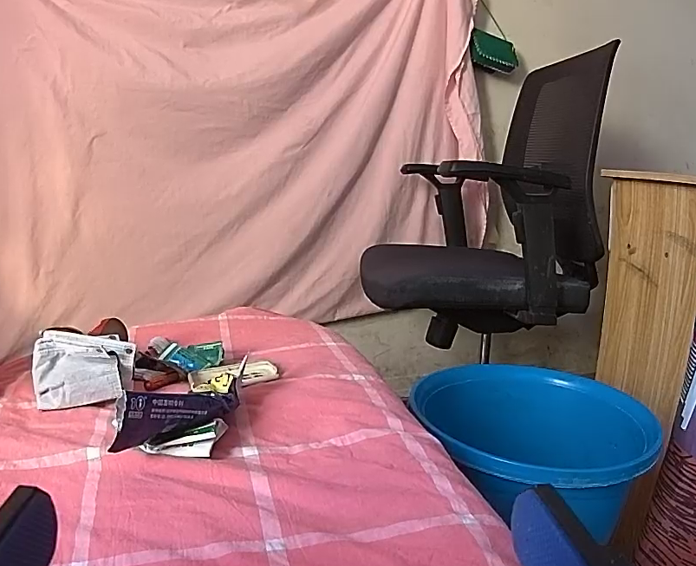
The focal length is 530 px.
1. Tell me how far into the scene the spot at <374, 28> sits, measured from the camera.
around 1408 millimetres
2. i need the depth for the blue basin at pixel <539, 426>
around 597 millimetres
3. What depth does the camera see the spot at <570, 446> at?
around 571 millimetres
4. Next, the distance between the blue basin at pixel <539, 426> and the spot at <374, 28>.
around 1219 millimetres
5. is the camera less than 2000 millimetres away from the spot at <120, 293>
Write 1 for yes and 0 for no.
1
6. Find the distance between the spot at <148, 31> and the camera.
around 1258 millimetres
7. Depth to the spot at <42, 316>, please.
around 1285 millimetres
